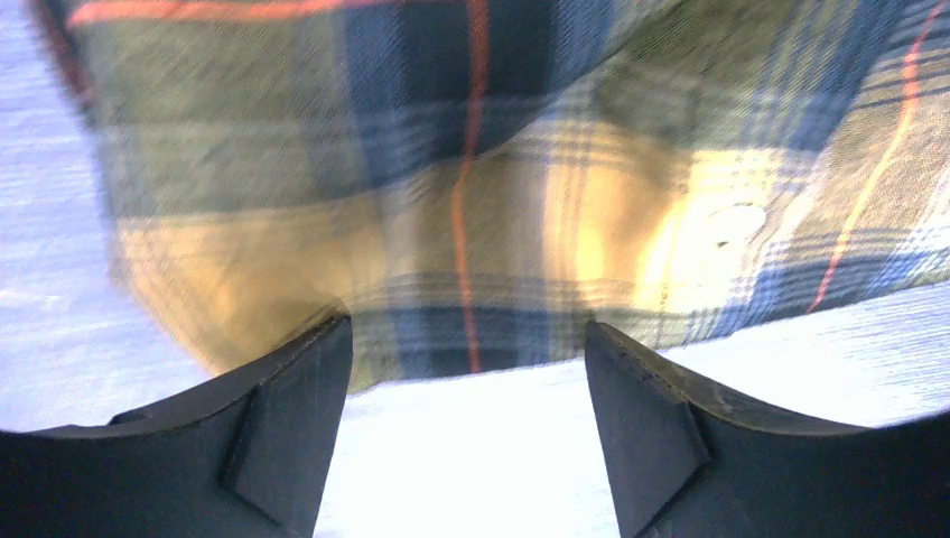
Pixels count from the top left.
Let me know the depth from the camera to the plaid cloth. 12.1 cm
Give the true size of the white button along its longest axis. 1.6 cm
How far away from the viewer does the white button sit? 12.5 cm
